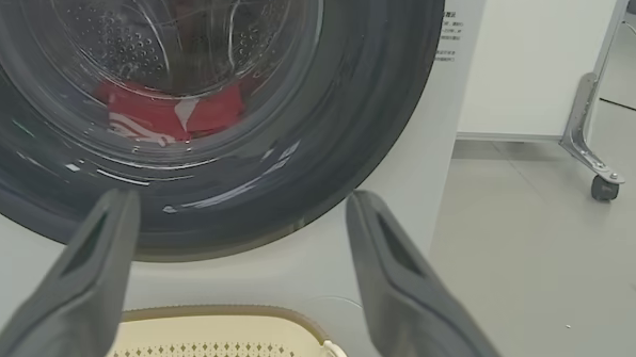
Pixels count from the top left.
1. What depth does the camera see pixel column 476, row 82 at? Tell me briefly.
The z-distance from the camera to pixel column 476, row 82 is 1160 mm.
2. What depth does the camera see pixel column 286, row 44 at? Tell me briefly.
The z-distance from the camera to pixel column 286, row 44 is 467 mm.
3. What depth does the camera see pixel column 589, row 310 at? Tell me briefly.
The z-distance from the camera to pixel column 589, row 310 is 862 mm.
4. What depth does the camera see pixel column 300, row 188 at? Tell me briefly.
The z-distance from the camera to pixel column 300, row 188 is 469 mm.
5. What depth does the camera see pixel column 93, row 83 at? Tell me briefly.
The z-distance from the camera to pixel column 93, row 83 is 499 mm.
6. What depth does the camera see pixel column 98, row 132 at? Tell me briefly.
The z-distance from the camera to pixel column 98, row 132 is 486 mm.
